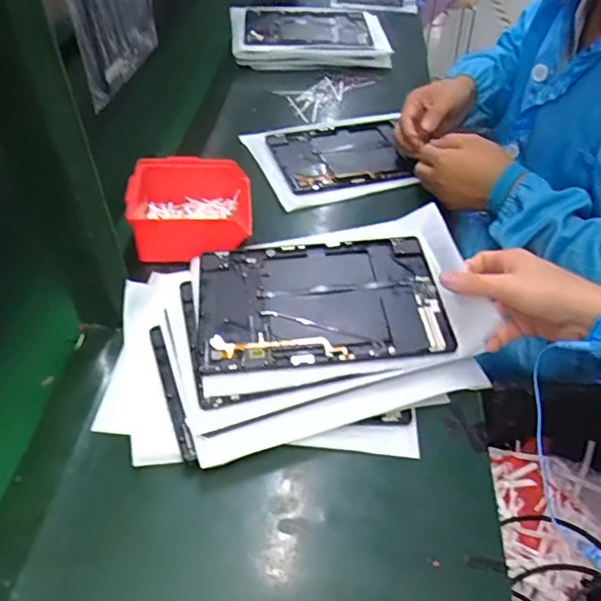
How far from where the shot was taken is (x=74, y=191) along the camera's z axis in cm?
43.6

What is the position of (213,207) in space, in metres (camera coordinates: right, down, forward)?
(-0.109, -0.117, 0.690)

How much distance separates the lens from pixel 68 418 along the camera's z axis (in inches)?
19.14

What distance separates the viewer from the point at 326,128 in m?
0.87

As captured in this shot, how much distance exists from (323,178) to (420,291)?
0.28 m

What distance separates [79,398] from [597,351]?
1.471 feet

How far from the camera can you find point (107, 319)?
53.7cm

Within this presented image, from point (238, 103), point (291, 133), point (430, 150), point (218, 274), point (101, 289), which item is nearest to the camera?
point (101, 289)

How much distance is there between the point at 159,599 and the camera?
377 mm

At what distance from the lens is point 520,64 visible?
0.80 metres

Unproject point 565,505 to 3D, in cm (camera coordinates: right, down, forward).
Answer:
(33.0, 25.5, 68.2)

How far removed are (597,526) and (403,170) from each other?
20.45 inches

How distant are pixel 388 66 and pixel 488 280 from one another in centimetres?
68.1

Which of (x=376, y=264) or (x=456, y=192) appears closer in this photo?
(x=376, y=264)

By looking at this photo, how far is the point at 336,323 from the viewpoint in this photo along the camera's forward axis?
20.75 inches

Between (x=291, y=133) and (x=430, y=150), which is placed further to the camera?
(x=291, y=133)

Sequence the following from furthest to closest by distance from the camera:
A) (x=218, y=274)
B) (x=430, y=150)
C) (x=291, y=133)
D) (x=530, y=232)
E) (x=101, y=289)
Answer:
(x=291, y=133)
(x=430, y=150)
(x=530, y=232)
(x=218, y=274)
(x=101, y=289)

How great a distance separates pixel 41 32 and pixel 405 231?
0.40 meters

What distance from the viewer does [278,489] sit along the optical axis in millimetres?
442

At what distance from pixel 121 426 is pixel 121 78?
0.37 metres

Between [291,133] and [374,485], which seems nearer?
[374,485]

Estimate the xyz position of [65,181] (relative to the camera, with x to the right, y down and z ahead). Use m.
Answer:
(-0.183, -0.093, 0.427)

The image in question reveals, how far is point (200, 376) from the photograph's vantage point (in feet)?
1.59
